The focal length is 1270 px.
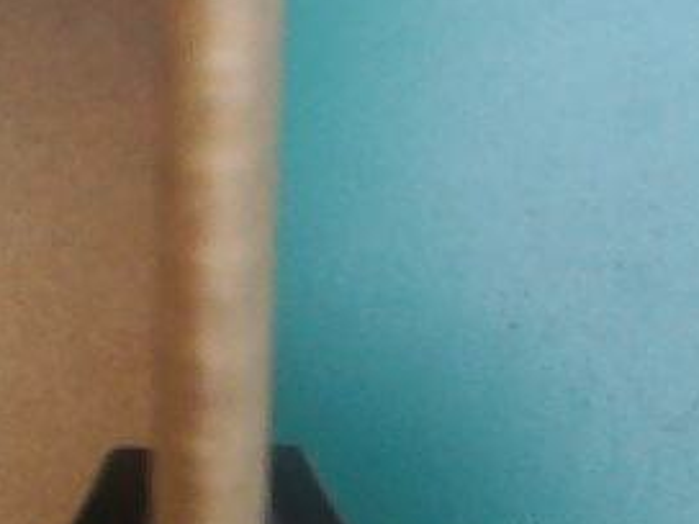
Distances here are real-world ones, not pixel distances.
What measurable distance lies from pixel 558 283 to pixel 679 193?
41 millimetres

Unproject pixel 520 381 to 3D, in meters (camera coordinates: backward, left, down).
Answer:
(-0.367, -0.047, 0.033)

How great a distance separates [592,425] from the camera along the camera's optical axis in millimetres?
362

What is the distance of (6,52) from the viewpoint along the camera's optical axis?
0.160m

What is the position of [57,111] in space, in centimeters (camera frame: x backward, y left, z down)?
(-16.1, 3.8, -2.0)

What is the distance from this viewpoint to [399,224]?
15.04 inches

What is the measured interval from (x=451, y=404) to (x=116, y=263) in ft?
0.711

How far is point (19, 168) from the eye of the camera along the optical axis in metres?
0.163

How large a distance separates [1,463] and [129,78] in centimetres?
5.5

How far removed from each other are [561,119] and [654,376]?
7.8 cm

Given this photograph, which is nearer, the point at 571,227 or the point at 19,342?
the point at 19,342

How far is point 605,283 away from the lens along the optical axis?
36.9 cm

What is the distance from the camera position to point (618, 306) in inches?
14.44

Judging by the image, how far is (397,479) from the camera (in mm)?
368

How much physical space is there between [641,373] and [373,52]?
0.402 ft

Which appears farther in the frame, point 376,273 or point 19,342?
point 376,273

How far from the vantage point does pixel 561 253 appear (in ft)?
1.221

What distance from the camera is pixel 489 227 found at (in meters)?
0.377

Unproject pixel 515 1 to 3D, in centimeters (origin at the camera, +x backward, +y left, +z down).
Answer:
(-38.9, -4.9, -7.9)
